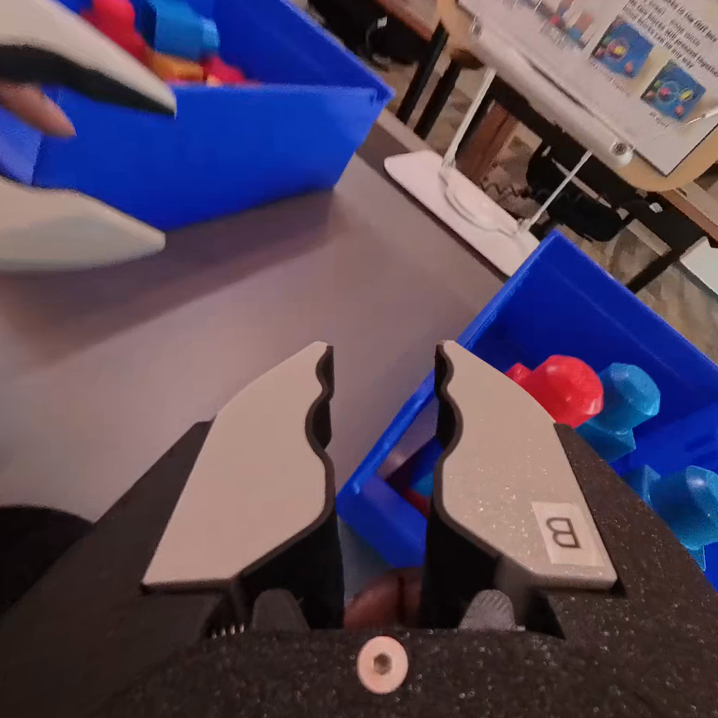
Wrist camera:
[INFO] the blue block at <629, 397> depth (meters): 0.172
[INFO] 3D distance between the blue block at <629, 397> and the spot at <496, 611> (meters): 0.153
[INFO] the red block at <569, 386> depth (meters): 0.148
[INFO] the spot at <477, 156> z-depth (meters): 2.605
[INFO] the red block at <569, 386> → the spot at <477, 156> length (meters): 2.841
